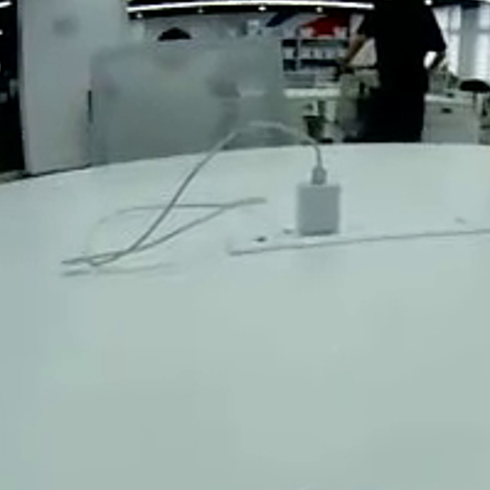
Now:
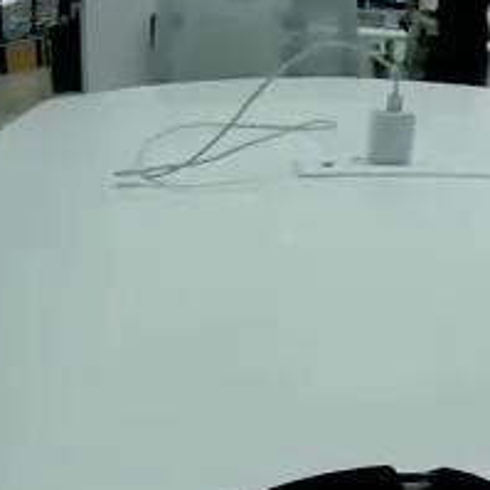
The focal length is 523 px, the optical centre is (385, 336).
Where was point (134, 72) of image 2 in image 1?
[74, 151]
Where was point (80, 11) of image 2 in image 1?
[18, 89]
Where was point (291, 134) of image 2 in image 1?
[227, 210]
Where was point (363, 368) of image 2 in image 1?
[304, 430]
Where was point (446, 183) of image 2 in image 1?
[376, 246]
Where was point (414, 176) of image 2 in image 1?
[342, 243]
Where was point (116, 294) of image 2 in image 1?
[77, 379]
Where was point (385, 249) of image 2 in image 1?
[319, 318]
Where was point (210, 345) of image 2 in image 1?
[166, 421]
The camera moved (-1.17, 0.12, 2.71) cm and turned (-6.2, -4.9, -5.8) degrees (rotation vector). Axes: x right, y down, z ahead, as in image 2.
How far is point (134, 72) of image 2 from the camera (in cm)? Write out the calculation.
Match in image 1: (74, 151)
Lens distortion: too large to triangulate
Depth ≈ 389.5 cm
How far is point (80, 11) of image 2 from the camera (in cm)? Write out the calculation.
Match in image 1: (18, 89)
Lens distortion: too large to triangulate
Depth ≈ 342.6 cm
